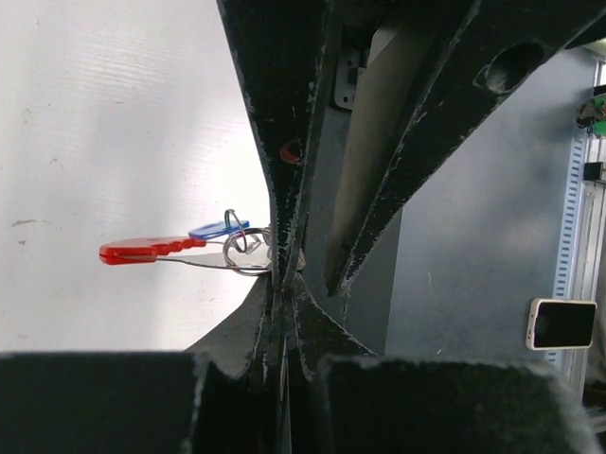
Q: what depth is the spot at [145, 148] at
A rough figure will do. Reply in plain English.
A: Its depth is about 36 centimeters.
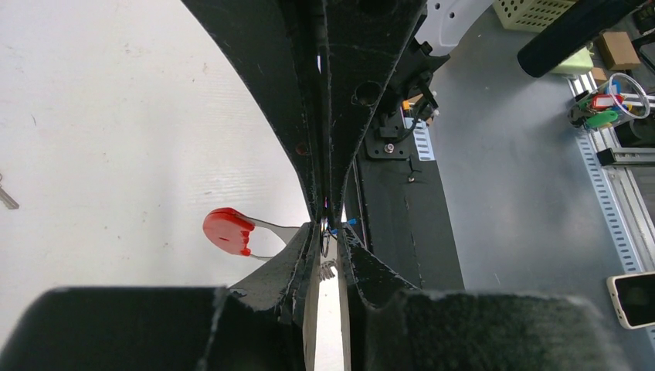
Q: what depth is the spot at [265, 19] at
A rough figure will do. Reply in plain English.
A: Its depth is about 8 centimeters.
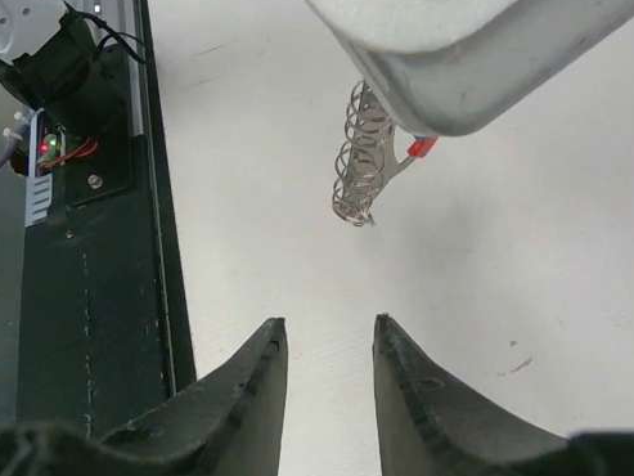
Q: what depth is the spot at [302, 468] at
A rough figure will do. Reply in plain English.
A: Its depth is about 37 centimeters.
